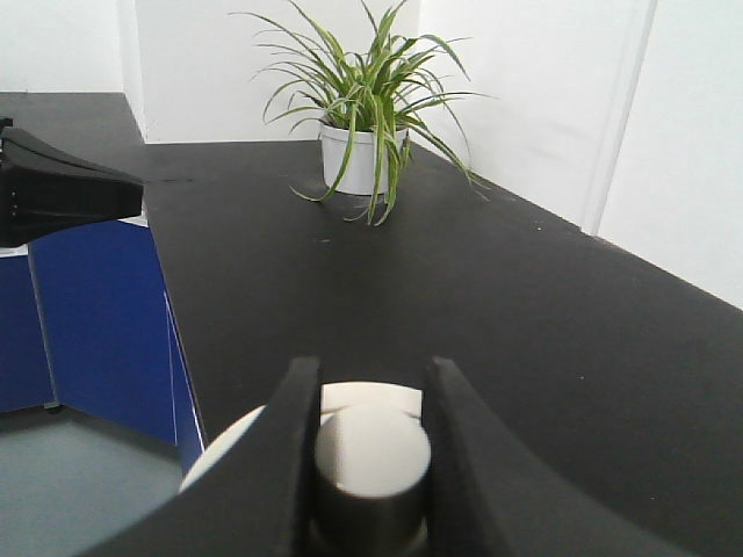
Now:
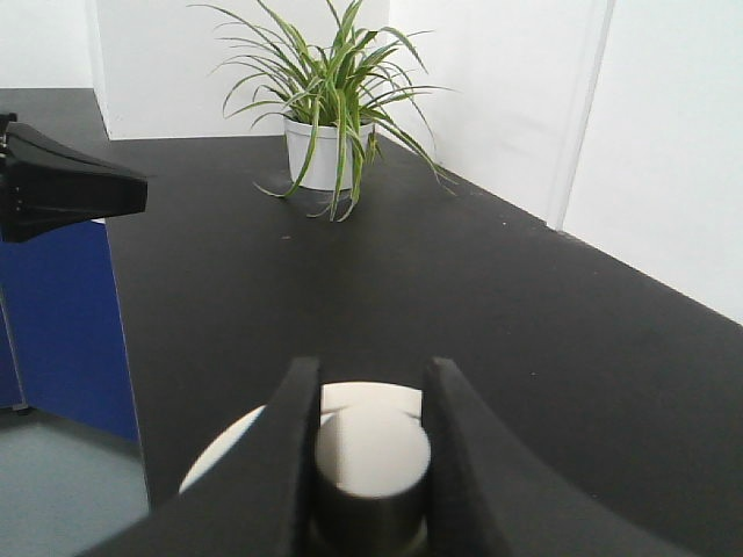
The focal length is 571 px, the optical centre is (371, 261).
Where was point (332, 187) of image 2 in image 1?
[370, 191]
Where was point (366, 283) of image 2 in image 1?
[406, 286]
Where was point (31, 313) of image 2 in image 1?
[68, 313]
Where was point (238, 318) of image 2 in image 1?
[284, 318]
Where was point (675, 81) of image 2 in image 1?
[718, 88]
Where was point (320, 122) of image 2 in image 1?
[357, 127]
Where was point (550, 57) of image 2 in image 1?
[588, 64]
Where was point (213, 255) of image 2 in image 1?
[255, 257]
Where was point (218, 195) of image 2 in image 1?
[256, 198]
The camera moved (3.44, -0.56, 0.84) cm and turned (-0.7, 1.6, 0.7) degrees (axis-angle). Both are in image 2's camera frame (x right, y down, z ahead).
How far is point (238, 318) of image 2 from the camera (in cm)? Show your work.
In image 1: (284, 318)
Lens distortion: small
With the camera's turn undone = (284, 318) rotated by (0.7, -1.6, -0.7) degrees = (268, 312)
Disparity in x = 268 − 238 = 30 px
Pixels from centre = 268 − 371 = -103 px
Depth = (focal length × move right − pixels from centre × move ahead) ÷ disparity = (571 × 3.44 − (-103) × 0.84) ÷ 30 = (1964.24 − (-86.52)) ÷ 30 = 2050.76 ÷ 30 = 68.4 cm
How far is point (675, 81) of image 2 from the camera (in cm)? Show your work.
In image 1: (718, 88)
Lens distortion: small
With the camera's turn undone = (718, 88) rotated by (0.7, -1.6, -0.7) degrees = (696, 79)
Disparity in x = 696 − 675 = 21 px
Pixels from centre = 696 − 371 = 325 px
Depth = (focal length × move right − pixels from centre × move ahead) ÷ disparity = (571 × 3.44 − 325 × 0.84) ÷ 21 = (1964.24 − 273) ÷ 21 = 1691.24 ÷ 21 = 80.5 cm
